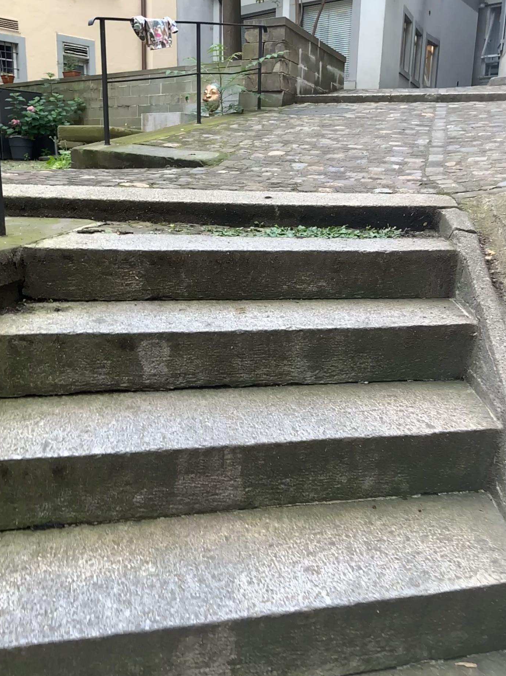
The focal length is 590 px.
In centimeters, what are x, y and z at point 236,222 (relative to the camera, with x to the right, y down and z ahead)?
(-7, -47, 241)

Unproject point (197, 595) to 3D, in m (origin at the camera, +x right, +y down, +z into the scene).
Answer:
(-0.11, 0.49, 1.14)

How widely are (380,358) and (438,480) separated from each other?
397mm

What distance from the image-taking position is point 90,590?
114cm

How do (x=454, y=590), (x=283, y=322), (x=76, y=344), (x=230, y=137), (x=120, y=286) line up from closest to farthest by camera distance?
(x=454, y=590) < (x=76, y=344) < (x=283, y=322) < (x=120, y=286) < (x=230, y=137)

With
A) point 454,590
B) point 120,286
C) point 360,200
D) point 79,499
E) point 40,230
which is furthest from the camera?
point 360,200

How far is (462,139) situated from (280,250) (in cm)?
270

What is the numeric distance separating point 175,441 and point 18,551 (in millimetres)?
395

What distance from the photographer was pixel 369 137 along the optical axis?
4.22 m

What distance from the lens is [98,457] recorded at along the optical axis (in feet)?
4.30

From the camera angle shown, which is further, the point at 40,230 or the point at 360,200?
the point at 360,200

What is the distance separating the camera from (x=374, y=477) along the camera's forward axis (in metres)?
1.47

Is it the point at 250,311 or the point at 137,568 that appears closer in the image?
the point at 137,568

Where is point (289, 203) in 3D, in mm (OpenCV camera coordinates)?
(158, -590, 2574)

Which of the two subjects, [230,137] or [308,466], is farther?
[230,137]

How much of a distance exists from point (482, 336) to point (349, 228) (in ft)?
2.49

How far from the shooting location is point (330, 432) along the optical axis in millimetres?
1442

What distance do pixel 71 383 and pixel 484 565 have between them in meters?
1.09

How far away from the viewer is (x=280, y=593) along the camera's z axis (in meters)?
1.15

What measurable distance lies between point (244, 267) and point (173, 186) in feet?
3.27

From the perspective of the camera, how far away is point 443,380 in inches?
69.6

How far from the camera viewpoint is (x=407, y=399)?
5.38 feet

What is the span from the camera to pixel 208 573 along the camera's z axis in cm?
119
